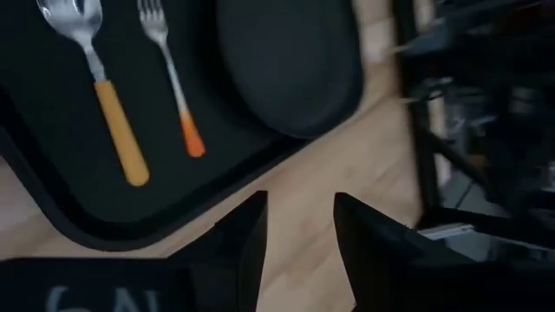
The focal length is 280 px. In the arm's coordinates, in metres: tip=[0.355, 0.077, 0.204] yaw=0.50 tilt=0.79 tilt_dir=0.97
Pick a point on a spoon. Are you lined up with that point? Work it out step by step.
Spoon: pixel (105, 95)
Where the gripper would land if lowered vertically: (144, 175)
Error right in the picture ≈ -0.032 m
Error up in the picture ≈ 0.070 m
Picture right, in the arm's axes = (cos(yaw), sin(yaw)) = (cos(0.50), sin(0.50)) = (0.878, 0.479)
Picture up, in the arm's axes = (-sin(yaw), cos(yaw)) = (-0.479, 0.878)
Move = error right * picture right + error up * picture up = -0.032 * (0.878, 0.479) + 0.070 * (-0.479, 0.878) = (-0.062, 0.046) m
New position = tip + move = (0.355, 0.077) + (-0.062, 0.046) = (0.293, 0.123) m
Length of the move = sqrt((-0.062)^2 + 0.046^2) = 0.077 m
Lined up (within 0.02 m)? 0.077 >= 0.02, so no
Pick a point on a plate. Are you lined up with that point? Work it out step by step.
Plate: pixel (290, 60)
Where the gripper would land if lowered vertically: (144, 175)
Error right in the picture ≈ 0.180 m
Error up in the picture ≈ 0.144 m
Picture right, in the arm's axes = (cos(yaw), sin(yaw)) = (cos(0.50), sin(0.50)) = (0.878, 0.479)
Picture up, in the arm's axes = (-sin(yaw), cos(yaw)) = (-0.479, 0.878)
Move = error right * picture right + error up * picture up = 0.180 * (0.878, 0.479) + 0.144 * (-0.479, 0.878) = (0.089, 0.213) m
New position = tip + move = (0.355, 0.077) + (0.089, 0.213) = (0.444, 0.290) m
Length of the move = sqrt(0.089^2 + 0.213^2) = 0.231 m
Lined up (within 0.02 m)? 0.231 >= 0.02, so no
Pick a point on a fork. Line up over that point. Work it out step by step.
Fork: pixel (190, 133)
Where the gripper would land if lowered vertically: (144, 175)
Error right in the picture ≈ 0.045 m
Error up in the picture ≈ 0.041 m
Picture right, in the arm's axes = (cos(yaw), sin(yaw)) = (cos(0.50), sin(0.50)) = (0.878, 0.479)
Picture up, in the arm's axes = (-sin(yaw), cos(yaw)) = (-0.479, 0.878)
Move = error right * picture right + error up * picture up = 0.045 * (0.878, 0.479) + 0.041 * (-0.479, 0.878) = (0.020, 0.058) m
New position = tip + move = (0.355, 0.077) + (0.020, 0.058) = (0.375, 0.135) m
Length of the move = sqrt(0.020^2 + 0.058^2) = 0.061 m
Lined up to begin with (within 0.02 m)? 0.061 >= 0.02, so no
